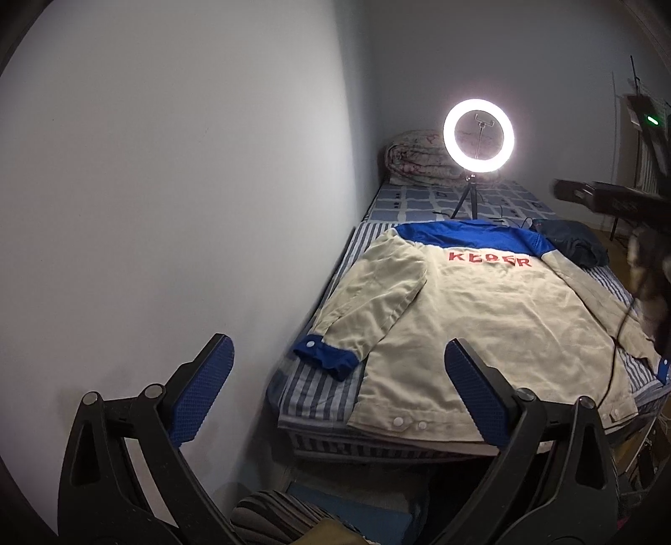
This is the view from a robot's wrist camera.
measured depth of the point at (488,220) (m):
0.94
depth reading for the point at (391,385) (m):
0.37
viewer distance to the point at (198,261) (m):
0.25
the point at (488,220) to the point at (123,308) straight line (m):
1.15
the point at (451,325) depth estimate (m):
0.47
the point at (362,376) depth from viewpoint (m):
0.40
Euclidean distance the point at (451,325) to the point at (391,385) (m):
0.18
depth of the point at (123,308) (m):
0.16
